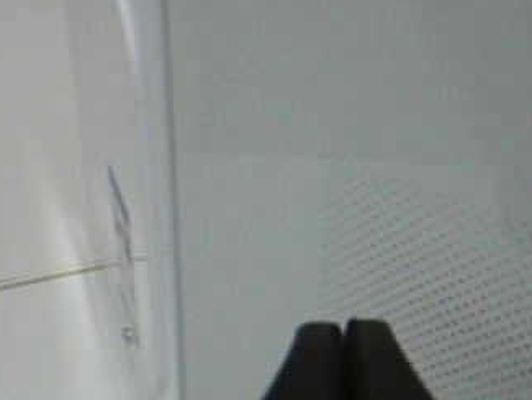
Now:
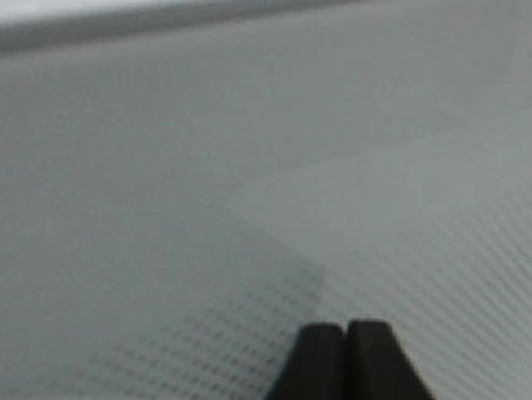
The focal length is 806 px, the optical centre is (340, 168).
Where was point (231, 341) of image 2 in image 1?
out of view
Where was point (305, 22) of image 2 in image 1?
out of view
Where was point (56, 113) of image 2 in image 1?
out of view
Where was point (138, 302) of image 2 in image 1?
out of view
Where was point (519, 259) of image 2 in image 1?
out of view
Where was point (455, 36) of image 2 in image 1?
out of view
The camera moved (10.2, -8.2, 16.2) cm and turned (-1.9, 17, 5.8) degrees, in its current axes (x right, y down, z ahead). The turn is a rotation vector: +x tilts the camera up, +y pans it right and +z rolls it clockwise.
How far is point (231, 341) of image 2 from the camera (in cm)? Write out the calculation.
In image 1: out of view, so can't triangulate
Estimated depth ≈ 10.9 cm
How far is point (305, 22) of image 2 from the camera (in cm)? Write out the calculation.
In image 1: out of view, so can't triangulate
Estimated depth ≈ 9.6 cm
